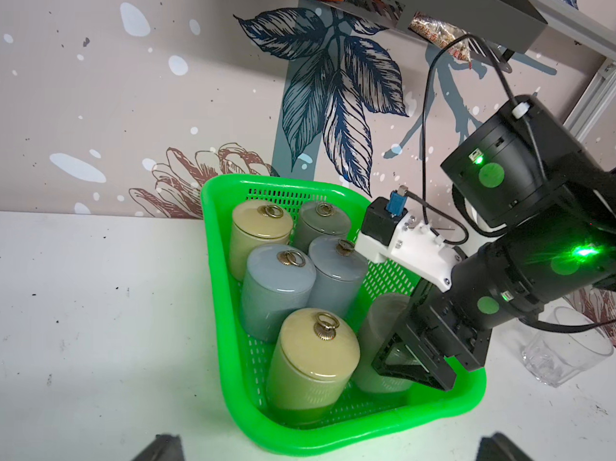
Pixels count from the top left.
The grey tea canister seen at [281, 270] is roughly 73 mm across.
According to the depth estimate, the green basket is 260 mm from the camera.
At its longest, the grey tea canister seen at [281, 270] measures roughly 110 mm.
